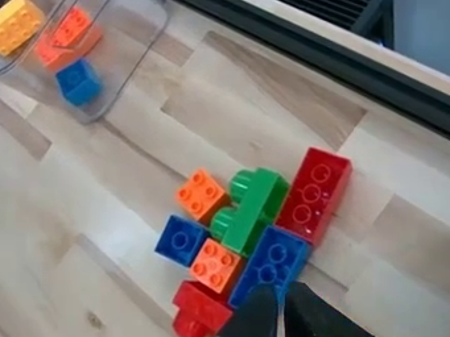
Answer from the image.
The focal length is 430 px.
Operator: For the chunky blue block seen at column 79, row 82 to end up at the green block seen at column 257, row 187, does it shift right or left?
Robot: right
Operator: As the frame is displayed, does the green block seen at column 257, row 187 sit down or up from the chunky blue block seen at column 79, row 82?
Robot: down
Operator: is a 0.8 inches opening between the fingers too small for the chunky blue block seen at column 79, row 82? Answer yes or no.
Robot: yes
